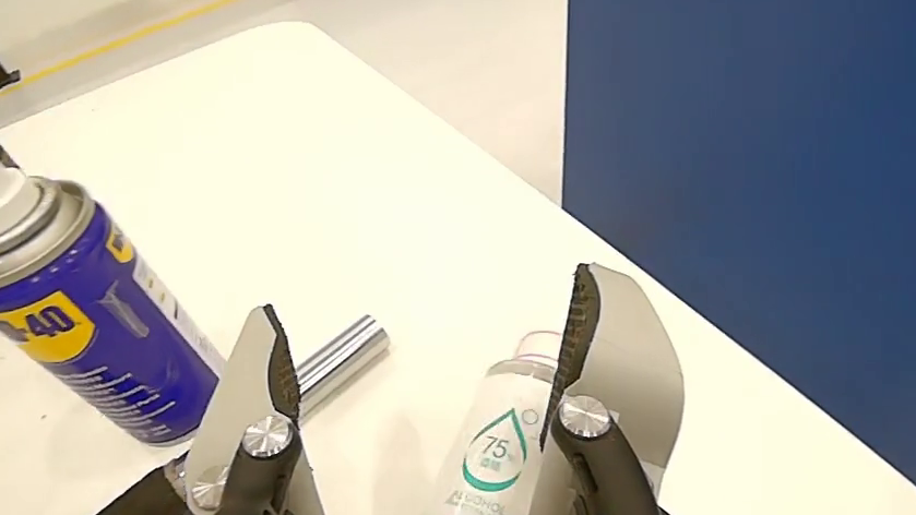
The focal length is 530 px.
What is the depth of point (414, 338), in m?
0.219
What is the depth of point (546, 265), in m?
0.237
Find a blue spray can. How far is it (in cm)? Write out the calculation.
Position in the image: (30, 251)
Opposite edges: (19, 346), (120, 230)
Size in the image = sqrt((120 - 19)^2 + (346 - 230)^2) = 154 px
Real size: about 4.2 cm
Depth = focal length * real size / size in the image = 530 * 4.2 / 154 = 14.5 cm
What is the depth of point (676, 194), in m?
0.610
